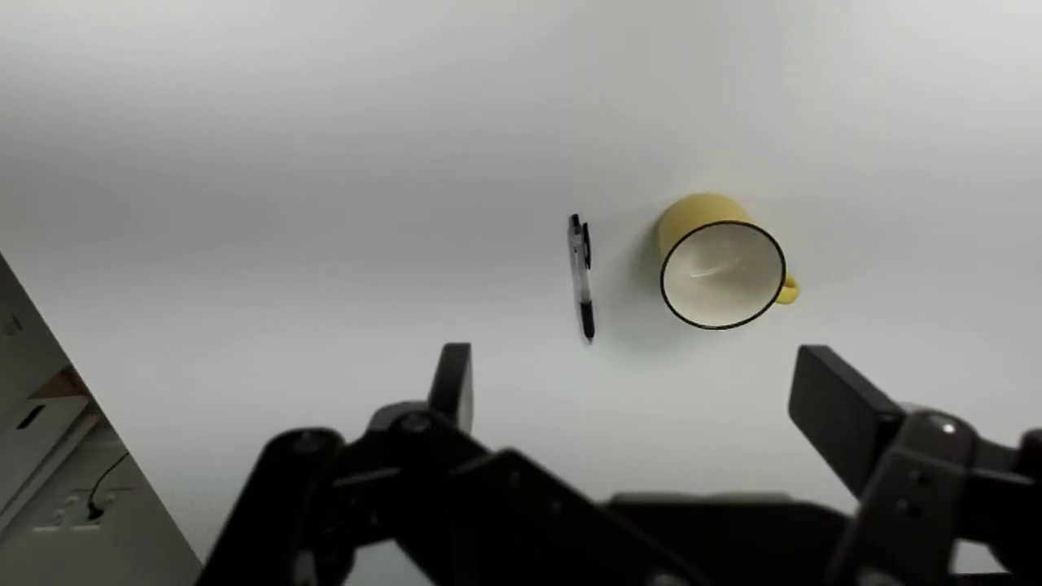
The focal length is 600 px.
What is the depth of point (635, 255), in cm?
56.8
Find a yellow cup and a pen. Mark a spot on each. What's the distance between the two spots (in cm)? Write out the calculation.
Yellow cup: at (725, 277), depth ≈ 53.9 cm
Pen: at (576, 229), depth ≈ 55.3 cm
Offset in the image plane ≈ 14.1 cm
Depth offset = 55.3 − 53.9 = 1.4 cm
Total distance = √(offset in the image plane² + depth offset²) = √(14.1² + 1.4²) = 14.2 cm
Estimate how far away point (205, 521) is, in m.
0.81
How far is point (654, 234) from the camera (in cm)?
55.6
